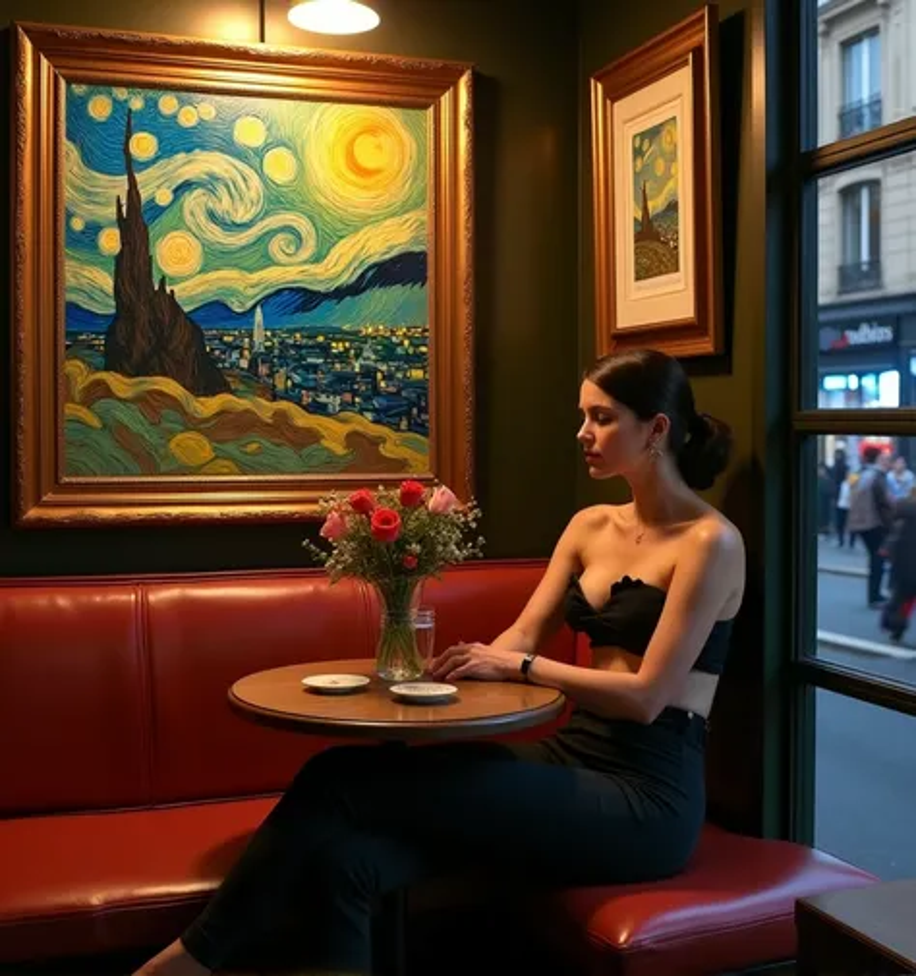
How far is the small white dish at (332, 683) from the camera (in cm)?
254.3
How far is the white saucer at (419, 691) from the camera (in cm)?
243.9
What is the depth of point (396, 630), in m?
2.646
